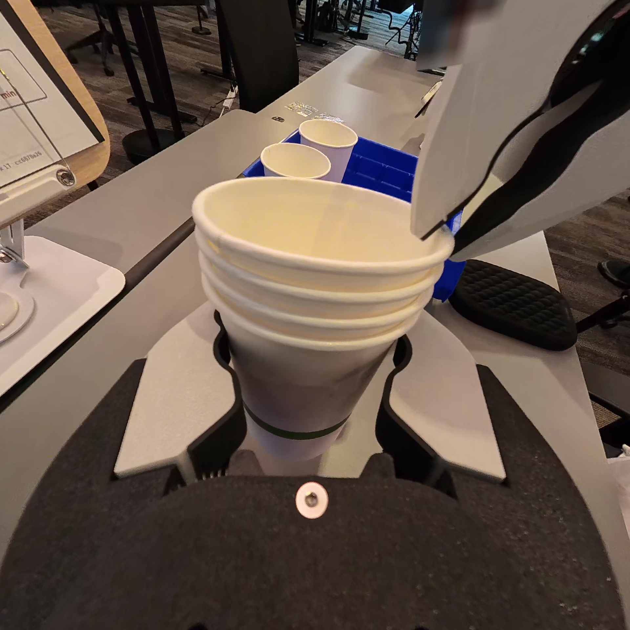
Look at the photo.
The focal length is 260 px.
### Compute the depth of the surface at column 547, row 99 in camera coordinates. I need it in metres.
Estimated at 0.067 m.

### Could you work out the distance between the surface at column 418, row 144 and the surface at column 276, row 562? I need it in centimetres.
I'd say 97.3 cm.

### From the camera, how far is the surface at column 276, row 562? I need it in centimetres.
I'd say 4.2 cm.

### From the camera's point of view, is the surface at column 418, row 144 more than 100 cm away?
No

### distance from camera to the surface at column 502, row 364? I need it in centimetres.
Around 34.3 cm.

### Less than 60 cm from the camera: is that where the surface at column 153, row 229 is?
Yes

